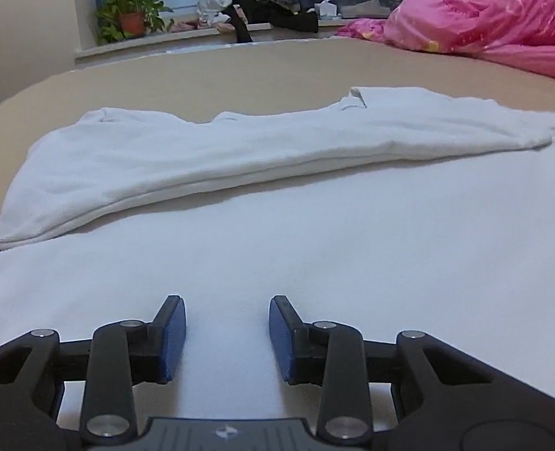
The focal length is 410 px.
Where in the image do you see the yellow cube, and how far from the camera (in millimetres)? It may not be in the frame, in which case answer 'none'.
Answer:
none
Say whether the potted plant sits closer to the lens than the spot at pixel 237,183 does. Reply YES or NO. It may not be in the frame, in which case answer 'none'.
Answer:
NO
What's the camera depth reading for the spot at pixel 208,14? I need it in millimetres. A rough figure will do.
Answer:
1932 millimeters
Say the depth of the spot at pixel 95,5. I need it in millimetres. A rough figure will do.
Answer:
2055 millimeters
